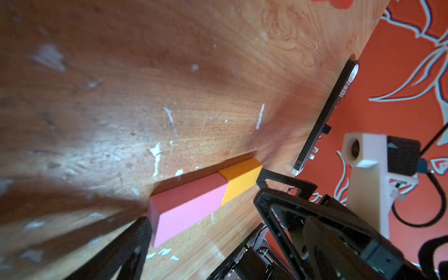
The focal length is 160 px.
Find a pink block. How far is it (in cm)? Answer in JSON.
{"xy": [182, 205], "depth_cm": 9.9}
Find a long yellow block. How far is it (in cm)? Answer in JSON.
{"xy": [241, 174], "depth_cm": 14.8}
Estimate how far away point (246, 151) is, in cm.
16.7
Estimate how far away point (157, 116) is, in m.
0.077
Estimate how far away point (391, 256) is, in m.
0.115
